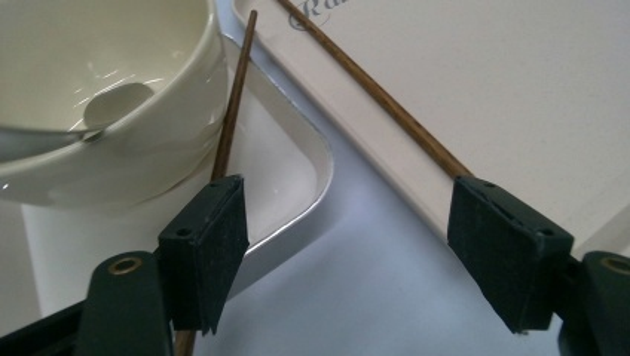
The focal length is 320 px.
As far as I can tell, the dish @ (293, 184) is 15.6 cm from the camera.
A string stretched from the dish @ (293, 184) to the surface at (315, 37) would measure 10.9 cm.
The extra depth of the surface at (315, 86) over the surface at (193, 239) is 12.1 cm.
Weighing the surface at (502, 300) against the surface at (315, 37) for camera distance, the nearer is the surface at (502, 300).
The distance between the lens and the surface at (485, 209) is 8.2 cm.
Relative to the camera, the surface at (606, 165) sits at a depth of 14.6 cm.
The surface at (195, 291) has a depth from the camera of 6.9 cm.
The distance from the surface at (193, 239) to the surface at (195, 291) is 1.2 cm.
